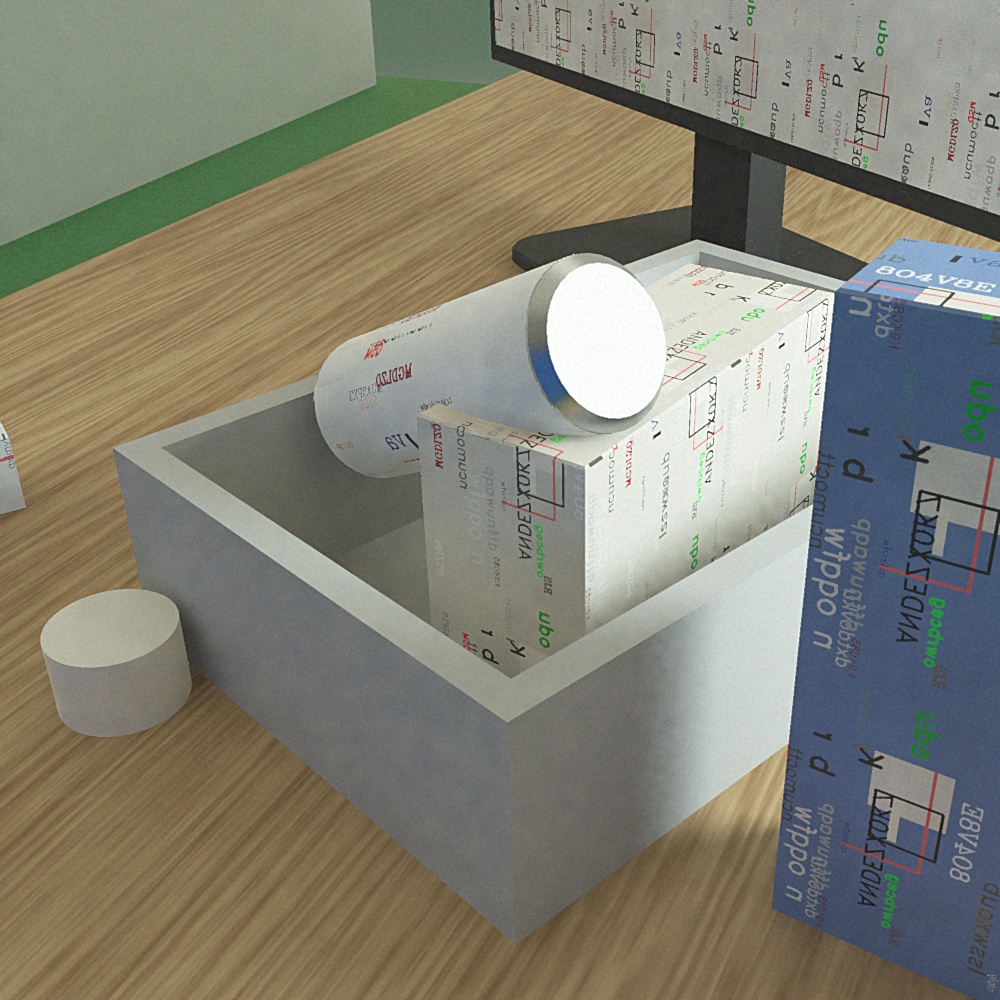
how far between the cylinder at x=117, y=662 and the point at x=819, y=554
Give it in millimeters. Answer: 230 mm
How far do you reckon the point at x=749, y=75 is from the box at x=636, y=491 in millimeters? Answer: 375 mm
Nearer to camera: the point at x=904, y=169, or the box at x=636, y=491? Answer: The box at x=636, y=491
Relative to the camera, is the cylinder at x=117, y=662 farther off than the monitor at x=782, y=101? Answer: No
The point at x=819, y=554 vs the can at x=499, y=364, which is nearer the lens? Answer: The point at x=819, y=554
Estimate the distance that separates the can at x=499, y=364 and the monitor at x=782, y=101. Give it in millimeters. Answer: 362 mm
